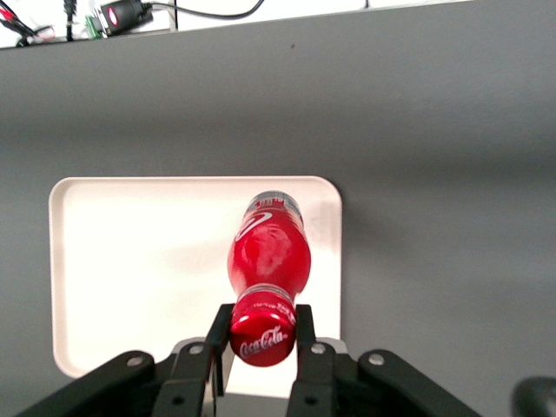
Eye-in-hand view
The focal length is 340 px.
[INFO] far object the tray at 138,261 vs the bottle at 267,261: the tray
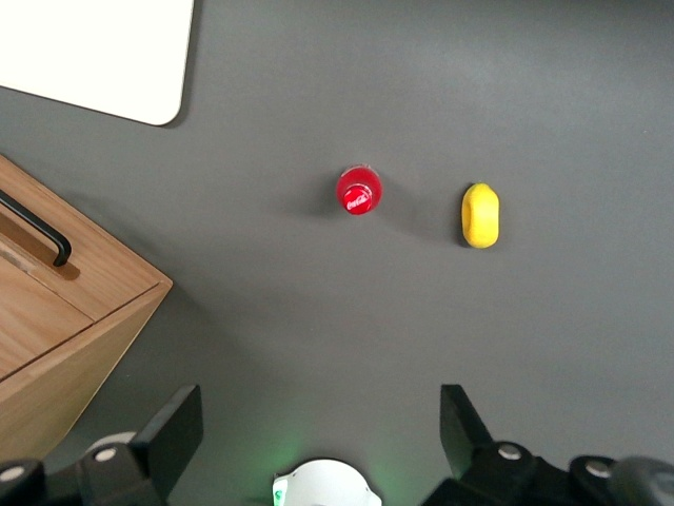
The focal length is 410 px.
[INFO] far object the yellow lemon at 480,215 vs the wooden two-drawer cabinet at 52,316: the yellow lemon
